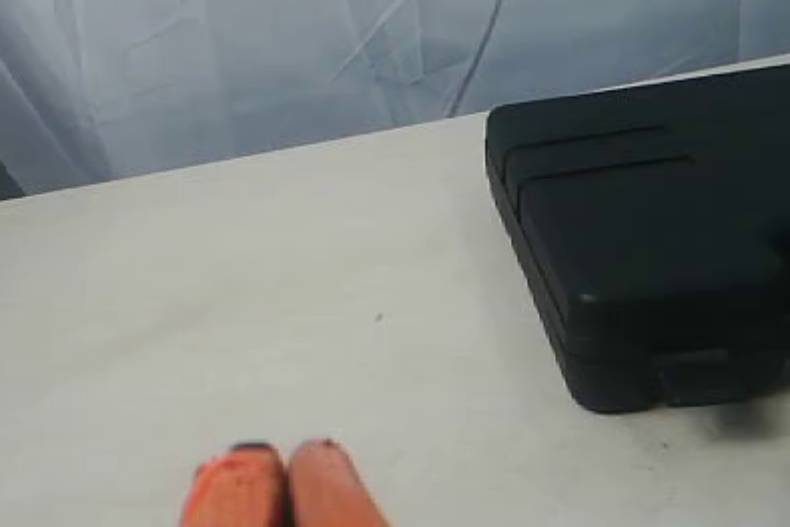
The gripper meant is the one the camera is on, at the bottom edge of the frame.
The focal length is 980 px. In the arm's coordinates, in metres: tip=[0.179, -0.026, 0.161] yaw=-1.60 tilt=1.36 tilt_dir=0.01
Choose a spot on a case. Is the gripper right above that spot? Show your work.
Case: pixel (720, 227)
Where the gripper would land: below the image
Offset right in the image ≈ 0.159 m
Offset up in the image ≈ 0.259 m
Image right, in the arm's axes = (cos(yaw), sin(yaw)) = (cos(-1.60), sin(-1.60)) = (-0.029, -1.000)
Image up, in the arm's axes = (-sin(yaw), cos(yaw)) = (1.000, -0.029)
Move = offset right × image right + offset up × image up = 0.159 × (-0.029, -1.000) + 0.259 × (1.000, -0.029) = (0.254, -0.167) m
New position = tip + move = (0.179, -0.026) + (0.254, -0.167) = (0.433, -0.193) m
Distance to move = √(0.254² + (-0.167)²) = 0.304 m
Lined up (within 0.02 m)? 0.304 ≥ 0.02, so no
